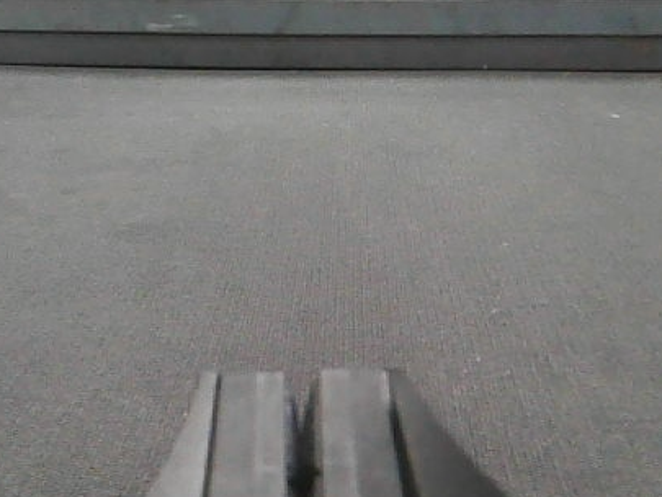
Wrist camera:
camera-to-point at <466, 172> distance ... 61.3 cm
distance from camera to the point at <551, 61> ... 89.0 cm
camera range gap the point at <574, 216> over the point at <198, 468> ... 44.7 cm
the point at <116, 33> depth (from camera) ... 90.3 cm
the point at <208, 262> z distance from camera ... 47.5 cm
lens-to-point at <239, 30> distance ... 89.3 cm
